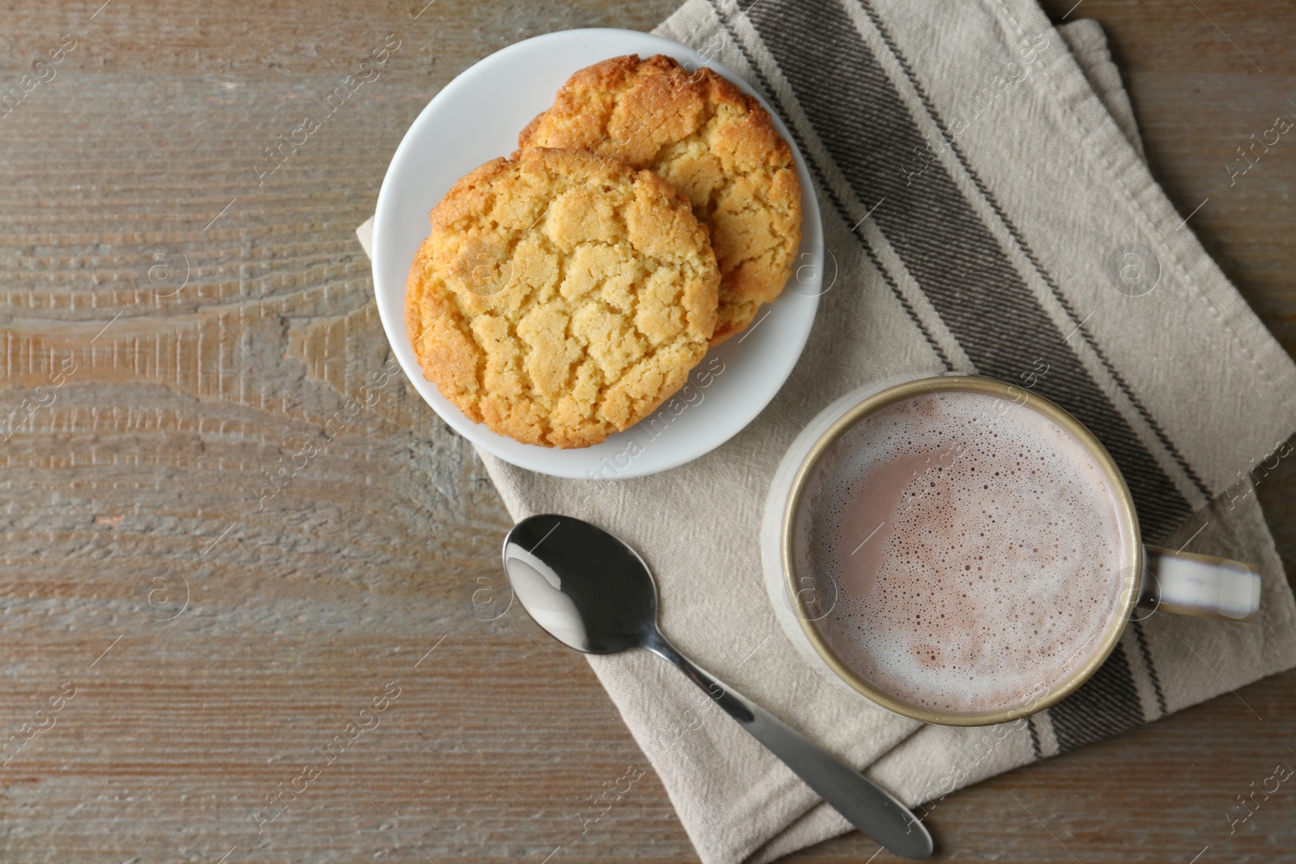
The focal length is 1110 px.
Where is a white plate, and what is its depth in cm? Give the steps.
Pixel: (490, 135)
Endpoints: (436, 96), (739, 430)
Size in the image = √((739 - 436)² + (430 - 96)²) = 451 px
True size ≈ 12.4 cm
Depth = focal length × true size / size in the image = 1110 × 12.4 / 451 = 30.5 cm
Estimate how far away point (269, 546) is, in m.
0.341
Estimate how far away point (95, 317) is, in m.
0.340
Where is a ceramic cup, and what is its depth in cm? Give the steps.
Pixel: (1134, 572)
Endpoints: (765, 514), (1259, 600)
Size in the image = √((1259 - 765)² + (600 - 514)²) = 501 px
True size ≈ 12.4 cm
Depth = focal length × true size / size in the image = 1110 × 12.4 / 501 = 27.5 cm
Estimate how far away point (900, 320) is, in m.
0.324
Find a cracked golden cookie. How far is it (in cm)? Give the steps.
Pixel: (561, 297)
Endpoints: (408, 328), (714, 263)
Size in the image = √((714 - 408)² + (328 - 263)²) = 313 px
True size ≈ 8.2 cm
Depth = focal length × true size / size in the image = 1110 × 8.2 / 313 = 29.1 cm
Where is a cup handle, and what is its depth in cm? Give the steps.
Pixel: (1200, 585)
Endpoints: (1144, 576), (1259, 596)
Size in the image = √((1259 - 1144)² + (596 - 576)²) = 117 px
True size ≈ 2.8 cm
Depth = focal length × true size / size in the image = 1110 × 2.8 / 117 = 26.6 cm
